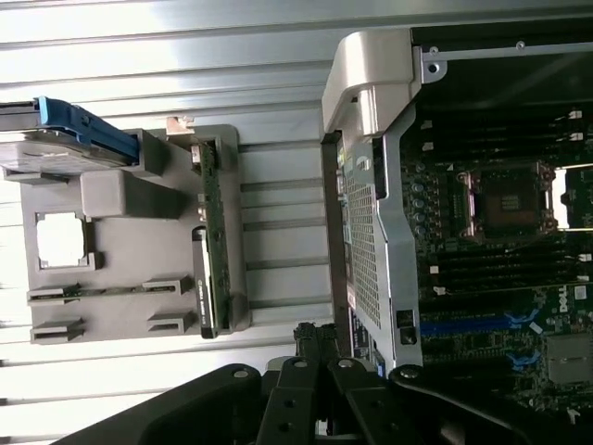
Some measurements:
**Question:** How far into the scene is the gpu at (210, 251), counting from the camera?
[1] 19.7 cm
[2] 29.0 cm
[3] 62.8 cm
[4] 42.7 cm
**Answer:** [2] 29.0 cm

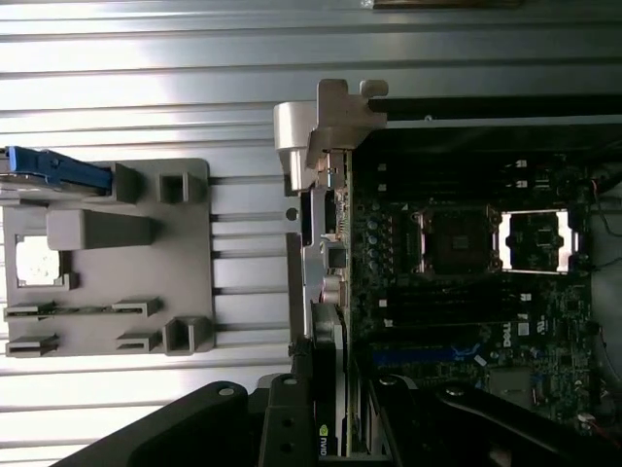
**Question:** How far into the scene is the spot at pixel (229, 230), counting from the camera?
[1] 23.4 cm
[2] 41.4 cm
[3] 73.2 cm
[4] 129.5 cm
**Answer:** [2] 41.4 cm

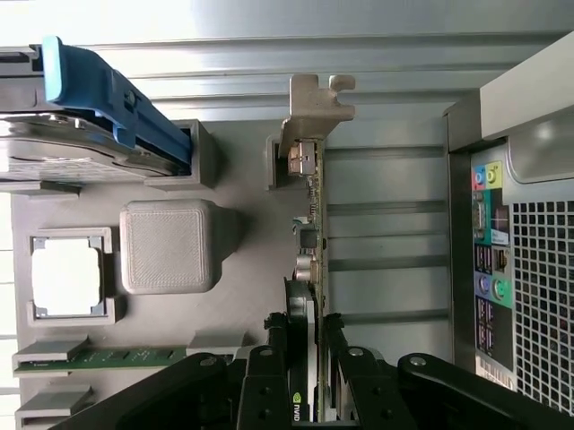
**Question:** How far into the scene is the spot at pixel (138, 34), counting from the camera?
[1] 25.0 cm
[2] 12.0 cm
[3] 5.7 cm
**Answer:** [1] 25.0 cm

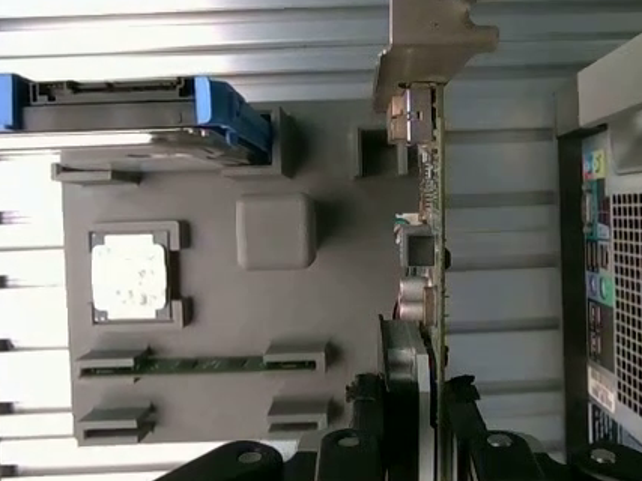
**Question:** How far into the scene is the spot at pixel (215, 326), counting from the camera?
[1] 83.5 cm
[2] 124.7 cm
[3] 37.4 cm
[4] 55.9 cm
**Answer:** [3] 37.4 cm

